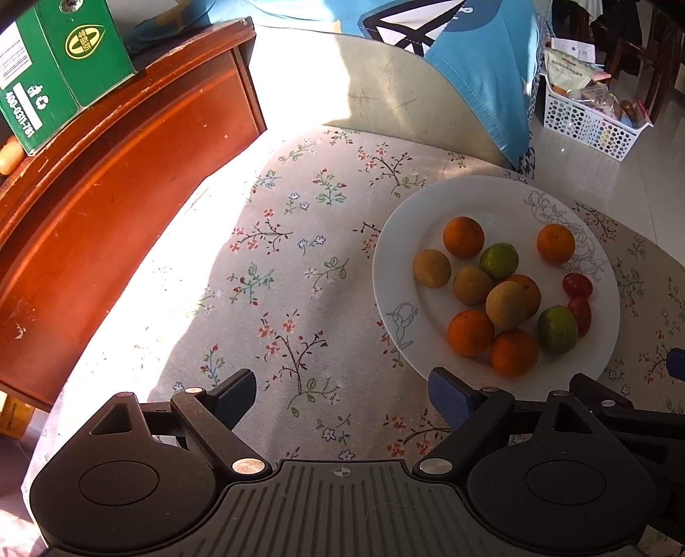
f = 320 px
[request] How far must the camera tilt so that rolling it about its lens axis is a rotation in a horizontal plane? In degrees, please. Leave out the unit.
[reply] 33
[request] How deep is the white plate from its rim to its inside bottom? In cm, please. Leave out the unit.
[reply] 1.2
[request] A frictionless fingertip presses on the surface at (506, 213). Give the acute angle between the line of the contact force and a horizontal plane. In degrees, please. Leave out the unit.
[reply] 76
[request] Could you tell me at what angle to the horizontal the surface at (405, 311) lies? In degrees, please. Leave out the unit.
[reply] 13
